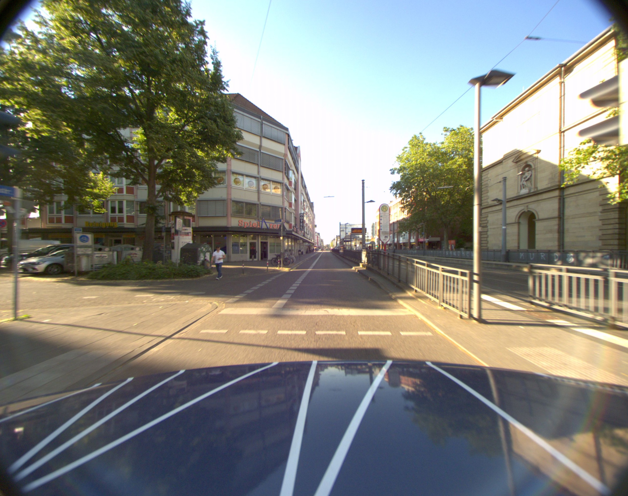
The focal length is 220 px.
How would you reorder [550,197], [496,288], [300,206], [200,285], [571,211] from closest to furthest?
[496,288]
[200,285]
[571,211]
[550,197]
[300,206]

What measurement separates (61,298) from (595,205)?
2985cm

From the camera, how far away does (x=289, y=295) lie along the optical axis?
7.61 m

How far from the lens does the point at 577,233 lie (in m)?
16.8

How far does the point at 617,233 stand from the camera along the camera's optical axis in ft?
47.6

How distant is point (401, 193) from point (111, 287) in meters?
40.3

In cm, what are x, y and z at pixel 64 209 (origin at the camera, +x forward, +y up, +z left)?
(1861, 348, 2119)

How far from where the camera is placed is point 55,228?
2320cm

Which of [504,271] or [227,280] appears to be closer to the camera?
[227,280]

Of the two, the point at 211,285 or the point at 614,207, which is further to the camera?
the point at 614,207

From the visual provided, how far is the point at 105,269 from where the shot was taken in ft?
36.5

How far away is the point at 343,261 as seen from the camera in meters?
24.3

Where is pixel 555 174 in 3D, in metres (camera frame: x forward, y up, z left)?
(18.14, 6.24, -19.79)

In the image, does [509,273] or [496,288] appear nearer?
[496,288]

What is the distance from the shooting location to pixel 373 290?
26.3 feet

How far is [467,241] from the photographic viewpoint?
45727 millimetres

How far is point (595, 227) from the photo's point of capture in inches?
618

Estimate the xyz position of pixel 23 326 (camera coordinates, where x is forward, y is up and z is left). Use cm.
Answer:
(464, -161, 614)

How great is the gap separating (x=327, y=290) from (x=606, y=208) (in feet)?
68.8

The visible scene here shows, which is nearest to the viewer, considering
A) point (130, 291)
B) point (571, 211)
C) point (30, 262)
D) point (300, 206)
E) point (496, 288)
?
point (496, 288)

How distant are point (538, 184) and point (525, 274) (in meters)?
14.0

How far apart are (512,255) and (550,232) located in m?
6.53

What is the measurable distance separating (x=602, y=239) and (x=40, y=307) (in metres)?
29.1
